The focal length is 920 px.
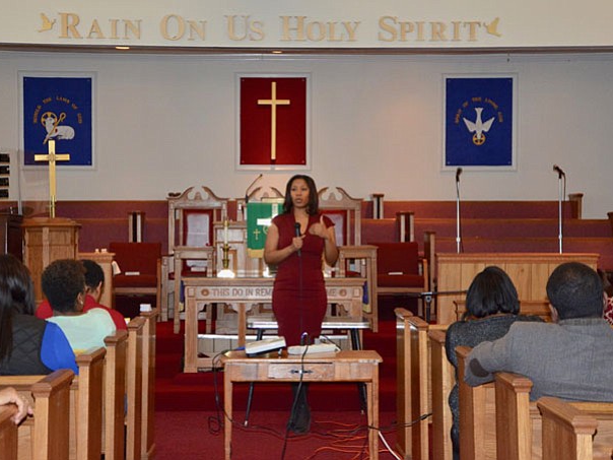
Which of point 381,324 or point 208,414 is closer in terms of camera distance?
point 208,414

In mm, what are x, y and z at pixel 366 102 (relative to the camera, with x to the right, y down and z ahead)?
(811, -1718, 12310)

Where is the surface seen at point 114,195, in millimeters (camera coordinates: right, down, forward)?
(-2554, -458, 12121)

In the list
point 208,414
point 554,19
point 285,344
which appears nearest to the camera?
point 285,344

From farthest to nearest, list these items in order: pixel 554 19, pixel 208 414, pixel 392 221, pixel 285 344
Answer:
1. pixel 392 221
2. pixel 554 19
3. pixel 208 414
4. pixel 285 344

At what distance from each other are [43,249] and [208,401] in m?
1.68

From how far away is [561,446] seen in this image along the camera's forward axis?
247 cm

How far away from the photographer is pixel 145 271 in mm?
9594

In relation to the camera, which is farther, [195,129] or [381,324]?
[195,129]

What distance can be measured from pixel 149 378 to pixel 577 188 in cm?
858

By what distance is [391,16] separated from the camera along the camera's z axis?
8.17m

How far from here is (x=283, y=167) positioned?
12.2 metres

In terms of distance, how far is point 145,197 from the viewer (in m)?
12.1

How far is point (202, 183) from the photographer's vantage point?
480 inches

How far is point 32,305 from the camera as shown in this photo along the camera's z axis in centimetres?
346

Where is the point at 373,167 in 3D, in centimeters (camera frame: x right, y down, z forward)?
(90, -84, 1229)

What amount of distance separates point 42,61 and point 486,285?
946 cm

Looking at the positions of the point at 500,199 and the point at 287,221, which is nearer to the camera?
the point at 287,221

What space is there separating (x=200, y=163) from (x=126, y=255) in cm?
285

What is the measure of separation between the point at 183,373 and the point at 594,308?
4.32 meters

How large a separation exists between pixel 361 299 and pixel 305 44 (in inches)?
97.0

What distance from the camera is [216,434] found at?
19.0 feet

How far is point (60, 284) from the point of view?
4113 mm
